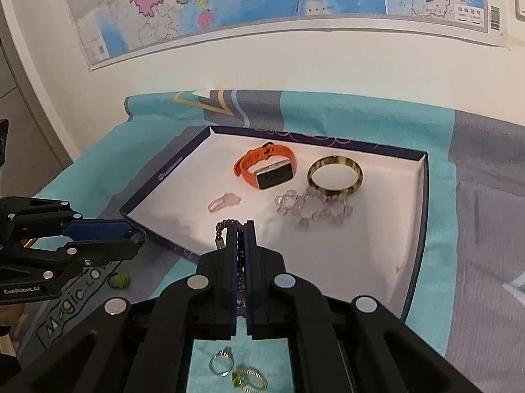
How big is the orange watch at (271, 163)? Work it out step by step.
True size: about 6.9 cm
Opposite edges: (242, 176), (294, 154)
Size in pixels = sqrt((294 - 242)^2 + (176 - 154)^2) = 56 px
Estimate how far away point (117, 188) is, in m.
0.374
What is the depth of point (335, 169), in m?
0.284
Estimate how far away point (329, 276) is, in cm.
19.1
